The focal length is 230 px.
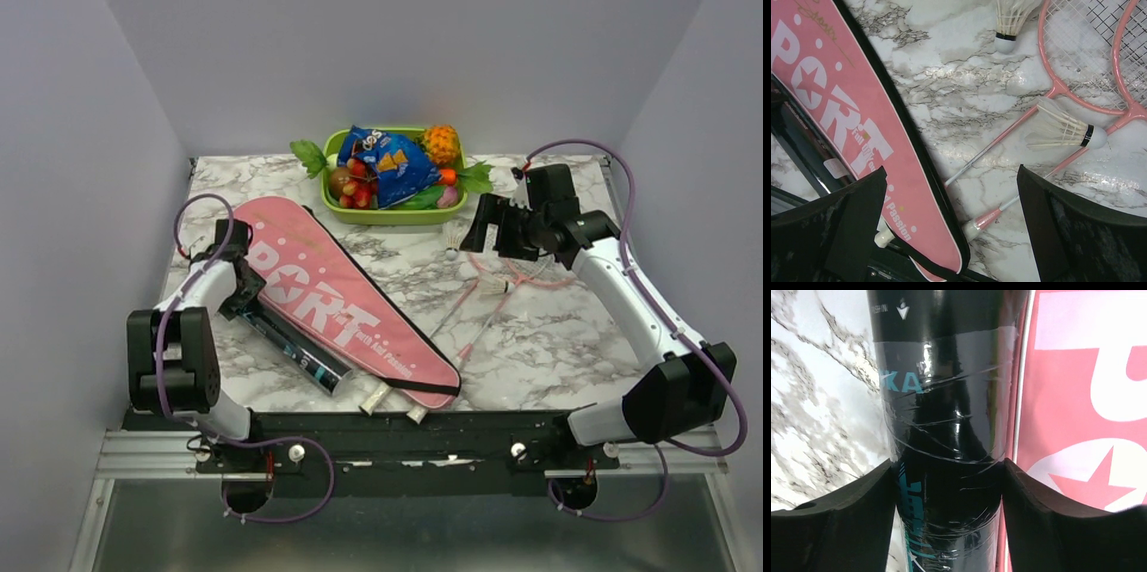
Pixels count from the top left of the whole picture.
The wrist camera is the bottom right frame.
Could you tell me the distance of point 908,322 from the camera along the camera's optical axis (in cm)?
8.2

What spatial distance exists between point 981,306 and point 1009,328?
19 mm

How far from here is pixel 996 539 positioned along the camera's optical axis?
0.14m

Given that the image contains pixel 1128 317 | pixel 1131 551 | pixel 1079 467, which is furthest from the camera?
pixel 1079 467

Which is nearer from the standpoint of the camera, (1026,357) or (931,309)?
(931,309)

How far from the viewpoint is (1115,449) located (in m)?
0.16

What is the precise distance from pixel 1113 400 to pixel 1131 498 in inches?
3.29

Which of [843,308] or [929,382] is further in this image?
[843,308]

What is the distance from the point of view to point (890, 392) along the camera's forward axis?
96 millimetres

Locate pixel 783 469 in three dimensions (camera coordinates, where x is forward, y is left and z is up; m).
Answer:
(0.175, 0.136, -0.028)

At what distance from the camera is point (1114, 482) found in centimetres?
16.8

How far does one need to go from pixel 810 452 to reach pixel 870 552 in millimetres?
124

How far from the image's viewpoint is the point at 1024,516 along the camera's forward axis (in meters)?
0.07

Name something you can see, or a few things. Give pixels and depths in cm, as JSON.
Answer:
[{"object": "bag", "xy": [1082, 378], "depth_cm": 14.1}, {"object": "black tube", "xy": [948, 407], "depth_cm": 9.2}]

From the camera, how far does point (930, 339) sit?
0.271 feet

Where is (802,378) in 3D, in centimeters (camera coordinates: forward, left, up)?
(15.0, 10.5, 3.7)

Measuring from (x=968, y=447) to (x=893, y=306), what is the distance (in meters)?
0.06

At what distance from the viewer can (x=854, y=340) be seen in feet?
0.47
